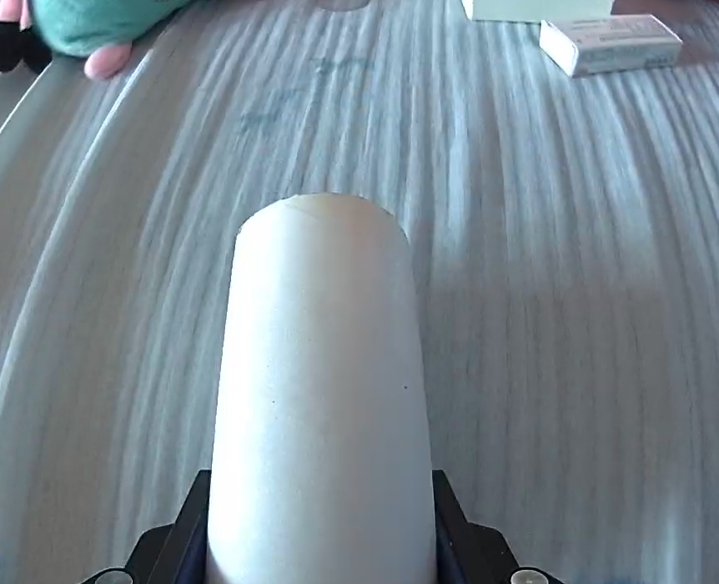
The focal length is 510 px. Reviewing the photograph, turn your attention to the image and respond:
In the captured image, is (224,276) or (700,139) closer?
(224,276)

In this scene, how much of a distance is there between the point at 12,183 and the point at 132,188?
0.07m

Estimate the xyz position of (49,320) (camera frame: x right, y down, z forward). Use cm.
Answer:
(-10.7, 0.8, 15.5)

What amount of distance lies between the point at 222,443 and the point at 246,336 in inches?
0.89

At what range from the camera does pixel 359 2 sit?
23.9 centimetres

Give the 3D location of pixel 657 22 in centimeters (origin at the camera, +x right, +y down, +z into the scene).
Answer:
(15.2, -14.1, 20.4)

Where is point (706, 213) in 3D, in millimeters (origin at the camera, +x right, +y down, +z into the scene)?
(135, -34, 166)

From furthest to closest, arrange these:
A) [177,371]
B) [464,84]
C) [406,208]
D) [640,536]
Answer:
[464,84]
[406,208]
[177,371]
[640,536]

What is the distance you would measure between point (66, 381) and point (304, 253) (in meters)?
0.10

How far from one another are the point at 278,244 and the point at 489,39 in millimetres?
171

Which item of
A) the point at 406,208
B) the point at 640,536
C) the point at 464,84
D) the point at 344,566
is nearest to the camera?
the point at 344,566

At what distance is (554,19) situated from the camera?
0.22 metres

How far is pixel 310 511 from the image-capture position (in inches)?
3.10

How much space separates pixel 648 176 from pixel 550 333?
8.5 cm

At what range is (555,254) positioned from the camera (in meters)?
0.16

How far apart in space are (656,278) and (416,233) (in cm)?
8.4

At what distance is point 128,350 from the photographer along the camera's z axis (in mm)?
152

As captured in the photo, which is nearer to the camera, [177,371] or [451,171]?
[177,371]

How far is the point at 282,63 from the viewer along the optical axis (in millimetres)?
216

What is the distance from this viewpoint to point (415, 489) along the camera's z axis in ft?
0.29

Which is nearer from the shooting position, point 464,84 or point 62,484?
point 62,484

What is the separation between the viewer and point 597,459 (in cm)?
12.8

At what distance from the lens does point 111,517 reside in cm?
12.6
